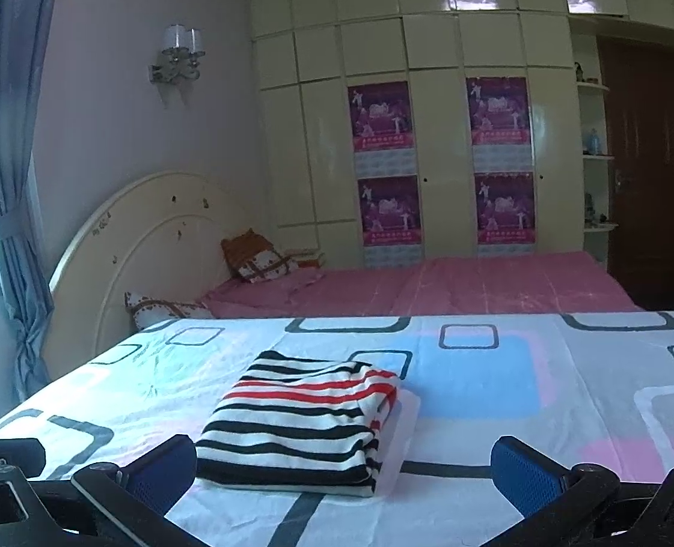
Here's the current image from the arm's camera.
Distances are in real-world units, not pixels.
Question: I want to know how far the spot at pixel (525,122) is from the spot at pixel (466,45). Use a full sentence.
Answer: In the real scene, the spot at pixel (525,122) and the spot at pixel (466,45) are separated by 59.7 cm, point to point.

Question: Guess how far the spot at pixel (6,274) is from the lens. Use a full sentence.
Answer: Along the camera's viewing axis, the spot at pixel (6,274) is 99.8 cm out.

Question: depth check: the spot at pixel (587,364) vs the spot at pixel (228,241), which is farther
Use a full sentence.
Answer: Comparing the spot at pixel (228,241) and the spot at pixel (587,364), the more distant object is the spot at pixel (228,241).

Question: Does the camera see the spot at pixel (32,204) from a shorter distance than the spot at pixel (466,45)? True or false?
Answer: True

